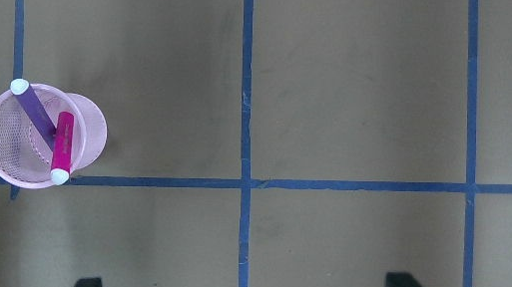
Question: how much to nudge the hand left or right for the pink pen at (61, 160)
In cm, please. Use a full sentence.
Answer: The lateral shift required before the jaws line up with the pink pen at (61, 160) is 13.1 cm left.

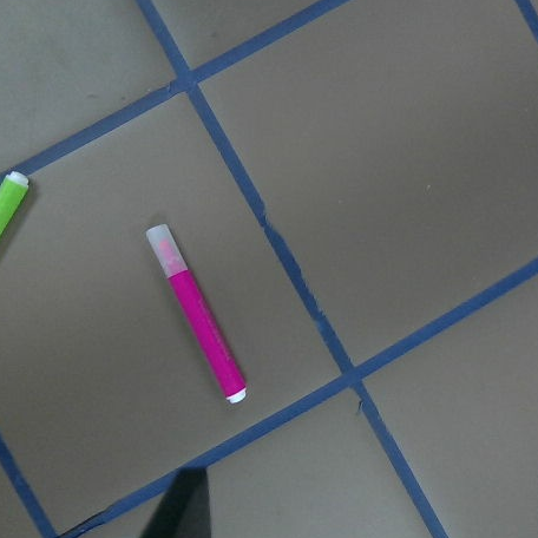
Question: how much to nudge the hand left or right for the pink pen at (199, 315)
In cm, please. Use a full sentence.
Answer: The lateral shift required before the jaws line up with the pink pen at (199, 315) is 10.3 cm left.

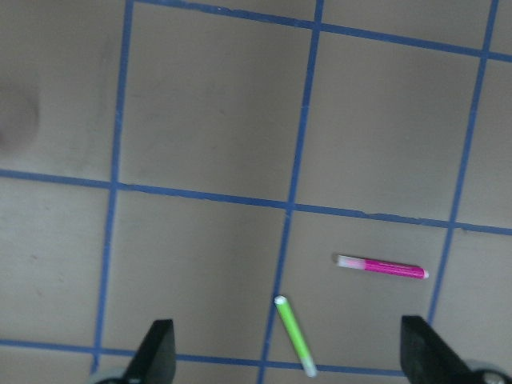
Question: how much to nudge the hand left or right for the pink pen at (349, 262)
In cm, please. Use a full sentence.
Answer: The lateral shift required before the jaws line up with the pink pen at (349, 262) is 11.7 cm right.

